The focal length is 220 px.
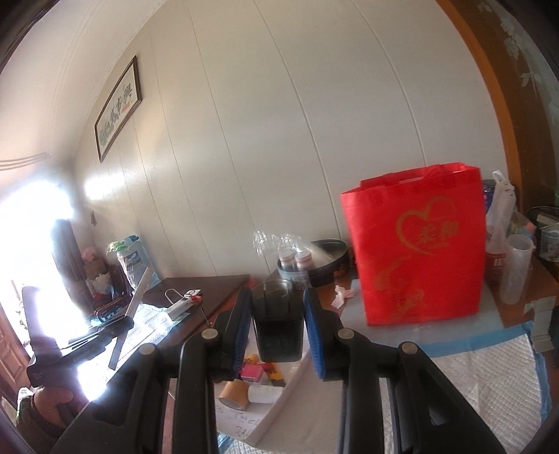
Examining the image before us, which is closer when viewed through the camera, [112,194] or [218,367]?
[218,367]

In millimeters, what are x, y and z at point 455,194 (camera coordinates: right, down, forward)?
(267, -61, 238)

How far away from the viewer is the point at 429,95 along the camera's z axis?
19.16 inches

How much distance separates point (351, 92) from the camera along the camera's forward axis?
0.618 metres

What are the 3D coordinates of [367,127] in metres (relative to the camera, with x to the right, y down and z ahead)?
(0.319, -0.380, 0.644)

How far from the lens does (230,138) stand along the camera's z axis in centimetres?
89.8

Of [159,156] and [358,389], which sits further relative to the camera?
[159,156]

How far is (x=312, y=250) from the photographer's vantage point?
72.1 cm

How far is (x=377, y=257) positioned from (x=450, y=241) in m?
0.134

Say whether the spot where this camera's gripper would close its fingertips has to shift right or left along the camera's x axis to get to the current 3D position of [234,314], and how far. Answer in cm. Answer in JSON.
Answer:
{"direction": "left", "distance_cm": 2.0}

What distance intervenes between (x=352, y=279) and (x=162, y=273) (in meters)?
1.578

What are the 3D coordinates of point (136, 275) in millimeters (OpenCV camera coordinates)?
(-1142, 326, 1451)

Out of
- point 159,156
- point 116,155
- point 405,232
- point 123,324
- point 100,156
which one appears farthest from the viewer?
point 100,156

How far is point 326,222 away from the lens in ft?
2.791

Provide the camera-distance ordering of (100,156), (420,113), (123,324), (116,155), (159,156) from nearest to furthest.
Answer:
(123,324)
(420,113)
(159,156)
(116,155)
(100,156)

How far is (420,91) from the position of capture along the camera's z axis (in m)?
0.499

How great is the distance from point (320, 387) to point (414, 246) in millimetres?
295

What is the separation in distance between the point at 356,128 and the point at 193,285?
1.160 metres

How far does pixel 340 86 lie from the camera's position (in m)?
0.625

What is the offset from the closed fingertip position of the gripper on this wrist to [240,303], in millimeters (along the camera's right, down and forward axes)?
(-18, -5, -33)

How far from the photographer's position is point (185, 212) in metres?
1.204

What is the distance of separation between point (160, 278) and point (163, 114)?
1320 mm

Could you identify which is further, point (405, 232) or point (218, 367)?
point (405, 232)

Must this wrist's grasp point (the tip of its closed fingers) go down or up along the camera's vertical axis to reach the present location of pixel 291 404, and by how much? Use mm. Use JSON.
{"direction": "down", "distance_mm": 258}

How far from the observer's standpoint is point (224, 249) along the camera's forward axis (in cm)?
116.0

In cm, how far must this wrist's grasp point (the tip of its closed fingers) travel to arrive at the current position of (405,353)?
8.4

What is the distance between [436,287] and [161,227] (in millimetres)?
1559
